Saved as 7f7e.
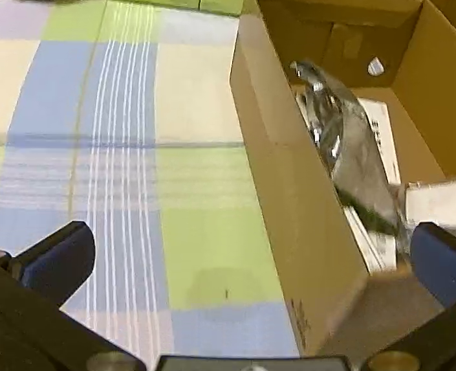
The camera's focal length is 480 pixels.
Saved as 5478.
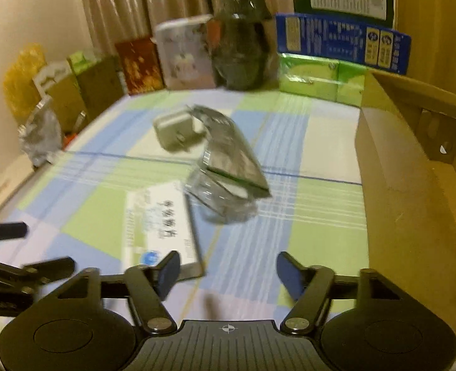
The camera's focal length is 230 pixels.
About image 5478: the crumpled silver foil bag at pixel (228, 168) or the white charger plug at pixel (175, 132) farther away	The white charger plug.
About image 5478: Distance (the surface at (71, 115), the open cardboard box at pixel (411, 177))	131.3 cm.
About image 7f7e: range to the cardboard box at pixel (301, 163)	30.0 cm.
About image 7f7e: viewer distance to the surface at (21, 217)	36.6 cm.
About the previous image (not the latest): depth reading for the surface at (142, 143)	44.4 cm.
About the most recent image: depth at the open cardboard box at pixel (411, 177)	12.2 cm.
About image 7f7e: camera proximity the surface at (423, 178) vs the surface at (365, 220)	The surface at (365, 220).
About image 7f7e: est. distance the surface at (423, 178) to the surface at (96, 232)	31.8 cm.
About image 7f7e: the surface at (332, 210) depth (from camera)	25.7 cm.
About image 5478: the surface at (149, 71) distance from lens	53.5 cm.
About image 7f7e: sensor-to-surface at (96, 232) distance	37.2 cm.
